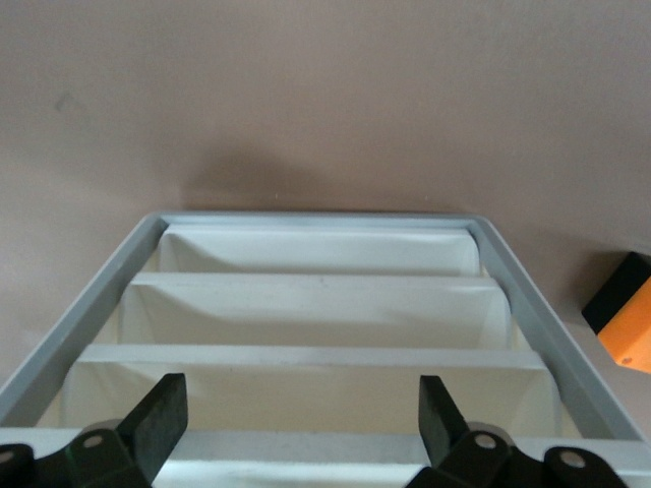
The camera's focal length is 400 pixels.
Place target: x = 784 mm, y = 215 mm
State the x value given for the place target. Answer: The x value for the place target is 784 mm.
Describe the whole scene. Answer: A white unit with a grey frame and several open, drawer-like compartments stands against a plain brownish-beige surface. Two black gripper fingers reach in from the bottom of the view, and part of an orange and black object shows at the right edge. The compartments in view look empty.
Give the depth of the point near (305, 453) relative to the camera. Report lengths in inches. Answer: About 6.0 inches
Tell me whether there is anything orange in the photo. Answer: Yes, there is an orange and black object at the right edge.
Estimate the camera's range to the surface at (153, 122). Report lengths in inches. Answer: About 12.0 inches
How far is the surface at (203, 369) from me, looking through this camera (inches)? Answer: About 8.2 inches
What is the depth value of the surface at (292, 250) (inches)? Answer: About 12.9 inches
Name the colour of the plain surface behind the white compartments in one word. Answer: Beige
